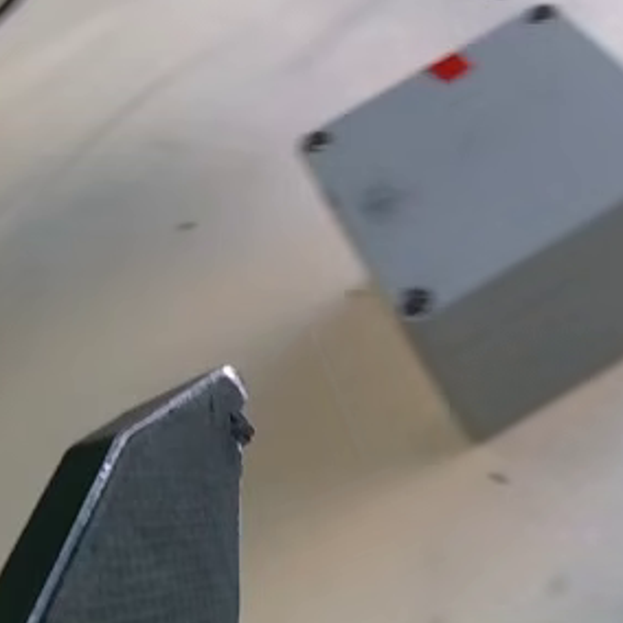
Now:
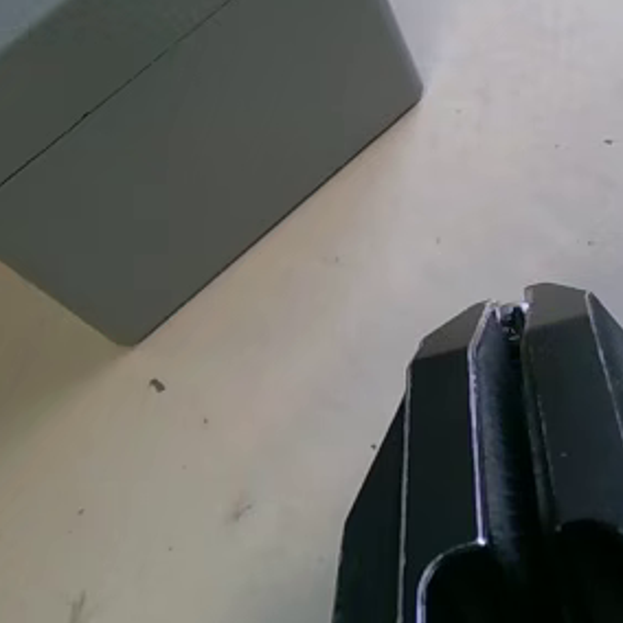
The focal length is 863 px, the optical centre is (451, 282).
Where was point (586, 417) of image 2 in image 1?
on the gripper
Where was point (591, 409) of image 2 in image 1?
on the gripper
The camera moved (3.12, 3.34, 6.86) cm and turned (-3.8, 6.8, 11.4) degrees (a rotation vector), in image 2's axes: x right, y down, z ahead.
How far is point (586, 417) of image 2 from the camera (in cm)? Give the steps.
Match in image 1: it moves with the camera, so can't triangulate
Depth by eye ~ 7.0 cm
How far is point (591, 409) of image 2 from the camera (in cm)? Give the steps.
Match in image 1: it moves with the camera, so can't triangulate
Depth by eye ~ 7.1 cm
